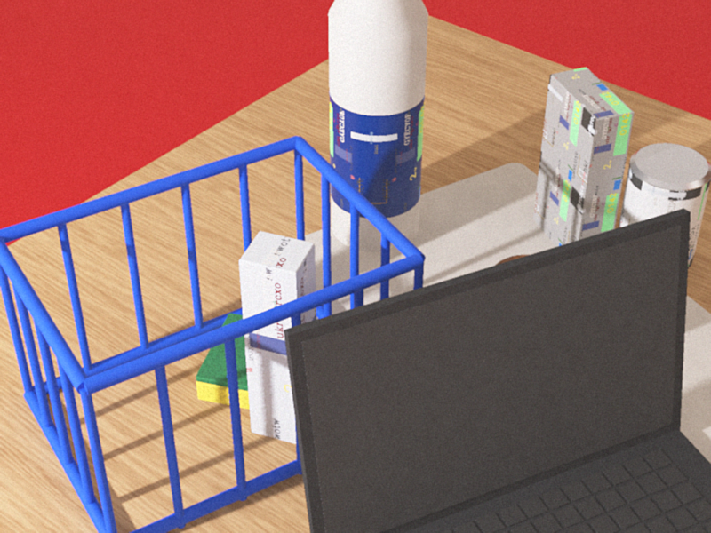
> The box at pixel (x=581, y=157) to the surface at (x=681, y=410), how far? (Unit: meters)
0.254
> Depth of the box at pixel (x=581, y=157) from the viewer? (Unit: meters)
1.107
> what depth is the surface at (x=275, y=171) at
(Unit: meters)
1.301
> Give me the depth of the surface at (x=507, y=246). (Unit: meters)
1.199
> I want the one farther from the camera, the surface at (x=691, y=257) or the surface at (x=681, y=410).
surface at (x=691, y=257)
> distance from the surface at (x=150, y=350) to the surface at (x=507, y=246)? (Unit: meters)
0.365
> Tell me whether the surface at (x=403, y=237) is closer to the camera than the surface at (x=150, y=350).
Yes
